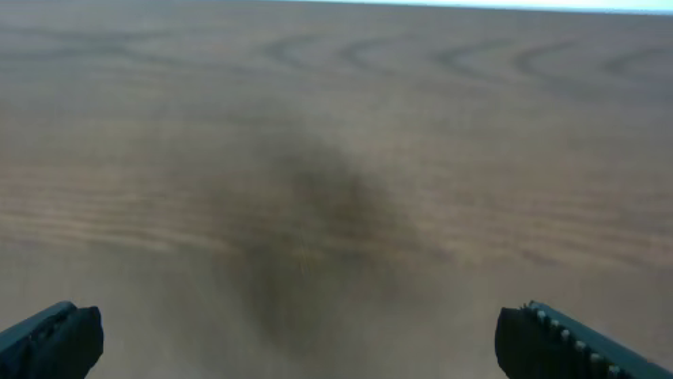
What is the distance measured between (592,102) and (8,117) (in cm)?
62.8

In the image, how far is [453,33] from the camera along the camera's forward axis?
1.788ft

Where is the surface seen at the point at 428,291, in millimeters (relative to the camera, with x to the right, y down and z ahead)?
(76, 84, 378)

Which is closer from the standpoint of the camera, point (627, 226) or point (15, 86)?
point (627, 226)

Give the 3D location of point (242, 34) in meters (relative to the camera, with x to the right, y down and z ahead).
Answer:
(-0.113, -0.186, 0.517)

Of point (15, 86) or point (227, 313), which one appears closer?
point (227, 313)

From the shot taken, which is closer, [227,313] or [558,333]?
[558,333]

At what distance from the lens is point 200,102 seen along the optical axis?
460 millimetres

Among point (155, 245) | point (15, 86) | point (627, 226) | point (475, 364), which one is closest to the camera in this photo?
point (475, 364)

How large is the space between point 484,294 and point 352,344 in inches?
4.69

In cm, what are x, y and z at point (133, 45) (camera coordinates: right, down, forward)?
(-23.9, -17.0, 49.7)

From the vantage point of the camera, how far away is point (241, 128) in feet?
1.469

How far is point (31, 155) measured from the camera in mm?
412

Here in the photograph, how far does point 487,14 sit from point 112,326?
0.546 meters

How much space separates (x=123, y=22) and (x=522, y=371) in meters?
0.571

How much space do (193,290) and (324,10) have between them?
0.377 m

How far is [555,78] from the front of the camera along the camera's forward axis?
1.698 ft

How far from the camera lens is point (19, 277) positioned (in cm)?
35.1

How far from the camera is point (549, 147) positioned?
1.529ft

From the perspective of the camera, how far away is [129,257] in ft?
1.211

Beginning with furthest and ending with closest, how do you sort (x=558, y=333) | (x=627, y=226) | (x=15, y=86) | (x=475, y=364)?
(x=15, y=86) > (x=627, y=226) > (x=475, y=364) > (x=558, y=333)

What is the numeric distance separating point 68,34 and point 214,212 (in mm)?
312

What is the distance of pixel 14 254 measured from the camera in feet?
1.182
